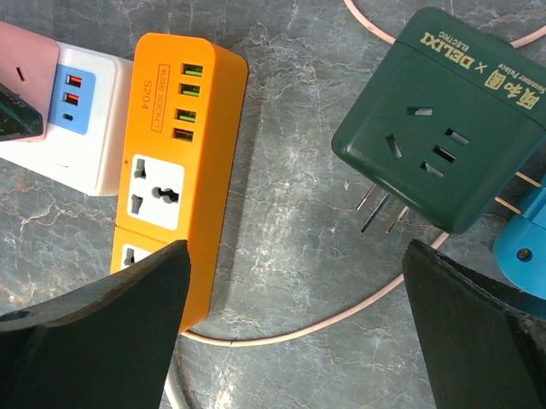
With x counting up from the image's left edge, would assigning the pink charger's x to the green adapter by mistake give an x that is too large or too small?
too small
If a second camera were placed far out along the first camera's view direction, facing back at it, which object would it see as closer, the green adapter or the pink charger?
the pink charger
If a spotlight sweeping sideways lit the pink charger first and then the orange power strip, which way was it moving, left or right?
right
If the camera image were accidentally flipped horizontally twice, which side of the gripper would the green adapter be on, left or right?
right
If the orange power strip were pushed directly toward the centre of the photo, which way would it move in the image, left or right?
right
